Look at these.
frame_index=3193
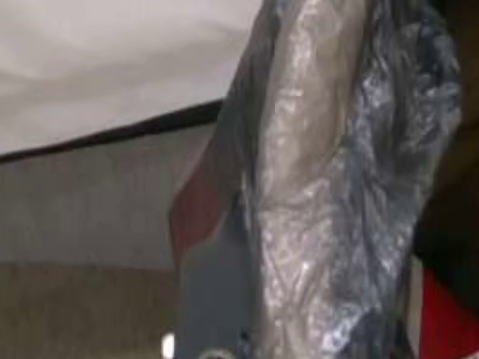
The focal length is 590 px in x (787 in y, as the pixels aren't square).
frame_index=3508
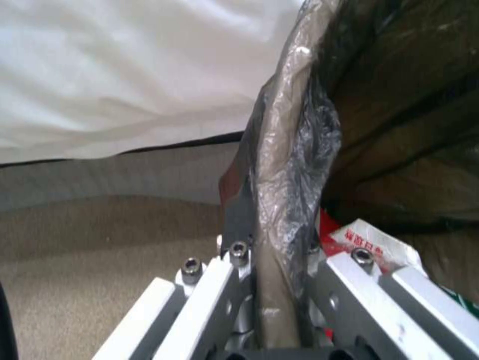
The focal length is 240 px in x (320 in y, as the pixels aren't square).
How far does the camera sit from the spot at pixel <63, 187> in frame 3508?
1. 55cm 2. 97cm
1. 55cm
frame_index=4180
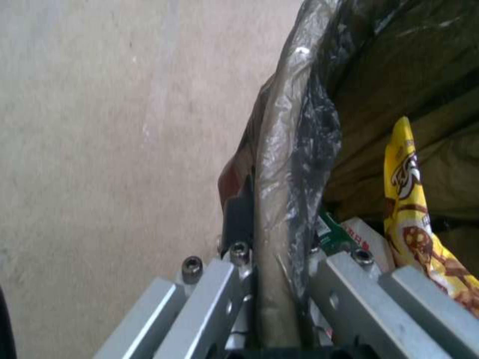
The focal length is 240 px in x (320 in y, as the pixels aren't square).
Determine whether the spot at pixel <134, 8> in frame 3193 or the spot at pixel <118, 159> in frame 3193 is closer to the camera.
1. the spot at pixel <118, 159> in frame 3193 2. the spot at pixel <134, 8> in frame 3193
2. the spot at pixel <134, 8> in frame 3193
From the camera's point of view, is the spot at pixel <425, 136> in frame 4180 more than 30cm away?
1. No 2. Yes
1. No
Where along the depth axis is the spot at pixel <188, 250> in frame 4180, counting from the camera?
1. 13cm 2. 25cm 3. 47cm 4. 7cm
3. 47cm
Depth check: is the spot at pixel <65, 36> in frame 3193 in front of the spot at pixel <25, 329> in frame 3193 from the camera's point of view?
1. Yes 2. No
1. Yes
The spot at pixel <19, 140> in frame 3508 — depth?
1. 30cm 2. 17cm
1. 30cm
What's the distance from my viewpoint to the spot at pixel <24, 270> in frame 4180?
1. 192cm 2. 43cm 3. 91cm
2. 43cm
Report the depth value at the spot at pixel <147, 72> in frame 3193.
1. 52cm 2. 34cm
2. 34cm
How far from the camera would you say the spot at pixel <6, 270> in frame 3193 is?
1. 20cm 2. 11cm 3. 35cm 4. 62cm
4. 62cm
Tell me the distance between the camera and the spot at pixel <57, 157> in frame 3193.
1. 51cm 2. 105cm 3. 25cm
1. 51cm
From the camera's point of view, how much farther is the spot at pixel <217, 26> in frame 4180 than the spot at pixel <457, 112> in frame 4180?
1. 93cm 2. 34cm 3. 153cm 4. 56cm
4. 56cm
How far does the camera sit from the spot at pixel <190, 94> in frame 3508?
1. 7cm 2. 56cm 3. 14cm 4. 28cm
4. 28cm
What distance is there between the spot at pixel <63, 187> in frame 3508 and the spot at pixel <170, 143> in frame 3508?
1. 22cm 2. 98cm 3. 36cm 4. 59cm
3. 36cm
